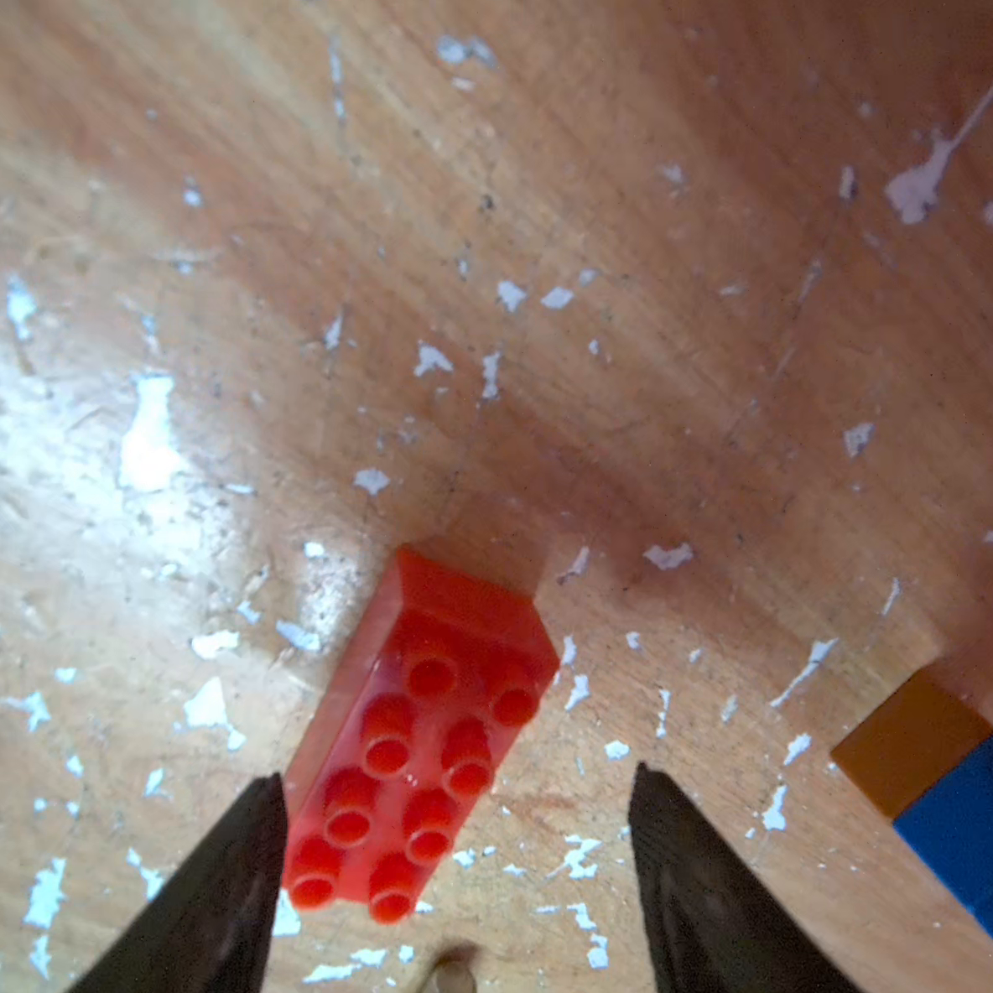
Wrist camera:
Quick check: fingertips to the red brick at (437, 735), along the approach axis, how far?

Roughly 0.008 m.

